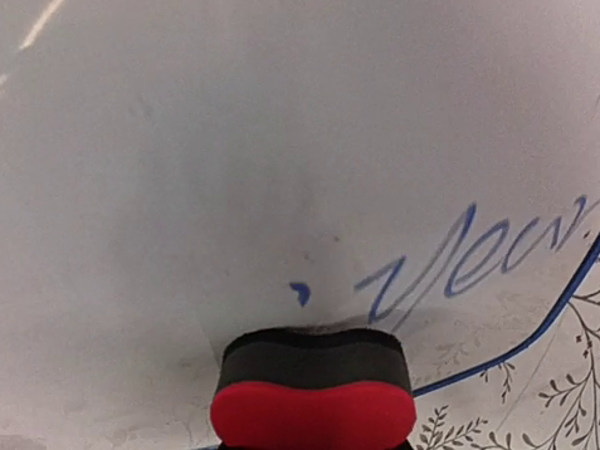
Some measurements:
How far does the surface at (225, 213) lie from the point of view of this shot?
=> 0.062m.
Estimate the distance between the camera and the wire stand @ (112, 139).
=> No wire stand visible.
What's the camera's distance to the whiteboard @ (257, 87)?
=> 0.051m.
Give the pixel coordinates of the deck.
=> No deck visible.
Locate the red eraser with one point.
=> (313, 409)
